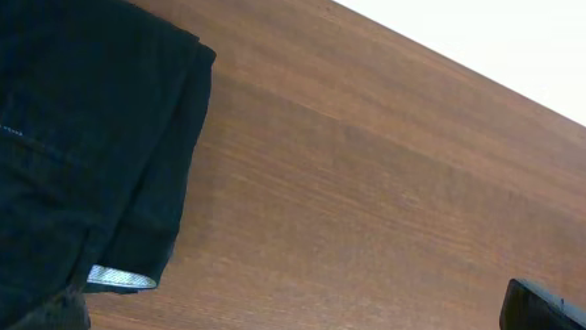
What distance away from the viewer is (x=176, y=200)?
1.150 feet

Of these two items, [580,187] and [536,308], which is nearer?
[536,308]

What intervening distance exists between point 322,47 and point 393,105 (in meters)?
0.11

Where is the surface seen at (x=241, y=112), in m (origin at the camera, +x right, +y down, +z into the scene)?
(-0.054, -0.055, 0.442)

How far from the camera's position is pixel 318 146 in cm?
46.4

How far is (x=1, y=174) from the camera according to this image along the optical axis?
29.3cm

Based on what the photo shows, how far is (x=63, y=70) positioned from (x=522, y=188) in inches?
21.32

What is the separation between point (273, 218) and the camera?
42.7cm

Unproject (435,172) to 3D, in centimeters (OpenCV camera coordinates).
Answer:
(17.2, 0.9, 51.3)

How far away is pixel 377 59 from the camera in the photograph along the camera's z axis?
524mm

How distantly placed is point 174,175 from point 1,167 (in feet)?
0.39

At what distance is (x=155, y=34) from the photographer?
373 mm

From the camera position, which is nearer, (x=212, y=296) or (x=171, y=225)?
(x=171, y=225)

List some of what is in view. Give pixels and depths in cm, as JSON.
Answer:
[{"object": "black fabric", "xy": [8, 141], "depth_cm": 29.7}]

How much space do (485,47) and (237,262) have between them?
404 mm

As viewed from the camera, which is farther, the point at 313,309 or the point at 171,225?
the point at 313,309

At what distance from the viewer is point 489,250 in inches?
20.18

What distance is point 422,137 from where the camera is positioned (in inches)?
20.45
